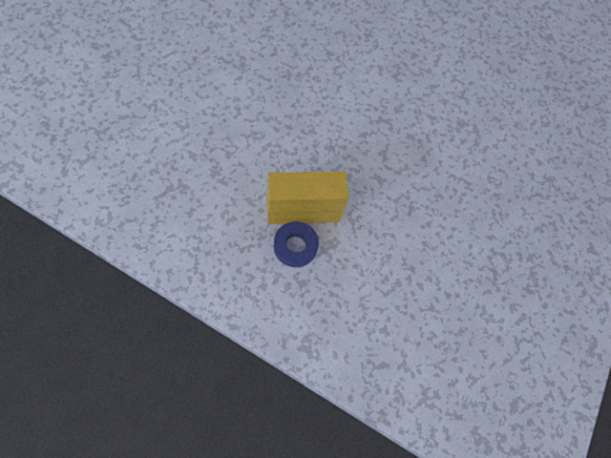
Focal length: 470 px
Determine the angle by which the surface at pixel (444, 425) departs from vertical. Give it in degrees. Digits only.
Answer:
90
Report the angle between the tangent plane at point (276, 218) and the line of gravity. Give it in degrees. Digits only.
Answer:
0
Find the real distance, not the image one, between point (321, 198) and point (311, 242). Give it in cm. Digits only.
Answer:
7.5
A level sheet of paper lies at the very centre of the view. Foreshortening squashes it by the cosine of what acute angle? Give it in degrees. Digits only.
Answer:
25
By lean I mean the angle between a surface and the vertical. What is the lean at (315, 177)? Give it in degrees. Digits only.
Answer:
90
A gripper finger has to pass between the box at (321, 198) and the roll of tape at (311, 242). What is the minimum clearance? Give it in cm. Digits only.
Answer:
0.5
